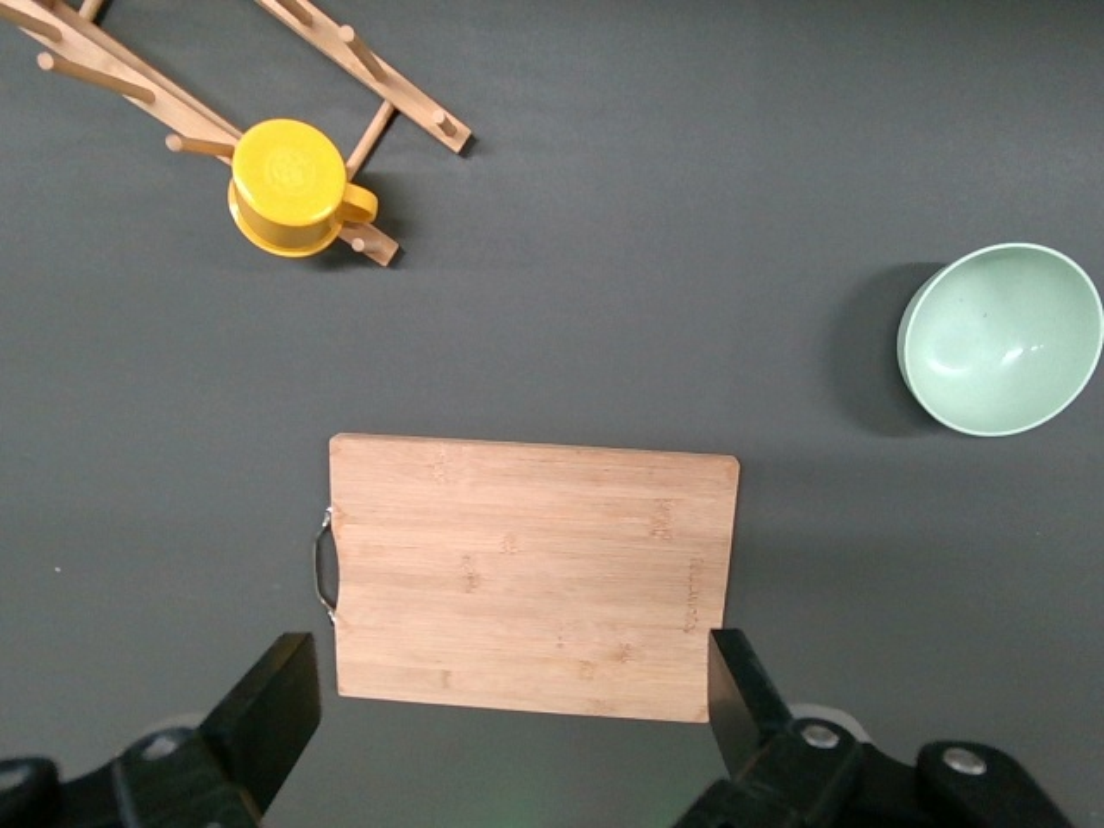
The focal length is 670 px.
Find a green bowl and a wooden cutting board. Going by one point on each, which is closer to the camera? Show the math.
Green bowl: pixel (1003, 332), depth ≈ 49.7 cm
Wooden cutting board: pixel (549, 578), depth ≈ 55.5 cm
Compare the depths: 49.7 < 55.5
Closer: green bowl
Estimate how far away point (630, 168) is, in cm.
49.8
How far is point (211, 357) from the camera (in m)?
0.544
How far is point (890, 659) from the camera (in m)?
0.566
